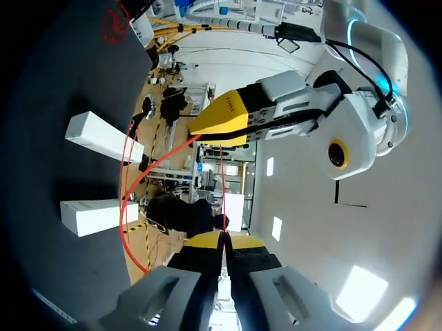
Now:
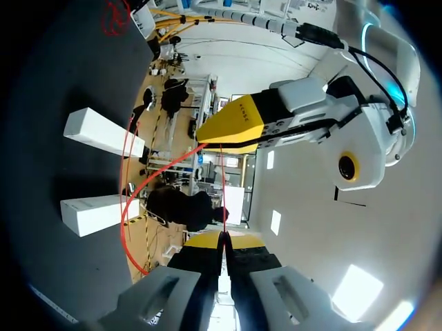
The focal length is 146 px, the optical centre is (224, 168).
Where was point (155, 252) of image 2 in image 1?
[155, 260]
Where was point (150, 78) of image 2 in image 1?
[149, 86]
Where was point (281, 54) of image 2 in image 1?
[277, 61]
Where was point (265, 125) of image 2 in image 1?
[249, 114]
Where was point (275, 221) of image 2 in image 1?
[276, 227]
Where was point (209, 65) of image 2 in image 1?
[207, 73]
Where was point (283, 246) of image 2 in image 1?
[284, 252]
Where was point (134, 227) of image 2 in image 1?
[134, 235]
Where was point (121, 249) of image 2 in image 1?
[120, 254]
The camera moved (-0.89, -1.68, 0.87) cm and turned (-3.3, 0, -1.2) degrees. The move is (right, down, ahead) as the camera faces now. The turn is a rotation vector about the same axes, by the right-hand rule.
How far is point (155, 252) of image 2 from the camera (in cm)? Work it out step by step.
In image 1: (155, 260)
Lens distortion: too large to triangulate
Depth ≈ 219.1 cm
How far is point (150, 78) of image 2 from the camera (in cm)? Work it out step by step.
In image 1: (149, 86)
Lens distortion: too large to triangulate
Depth ≈ 156.8 cm
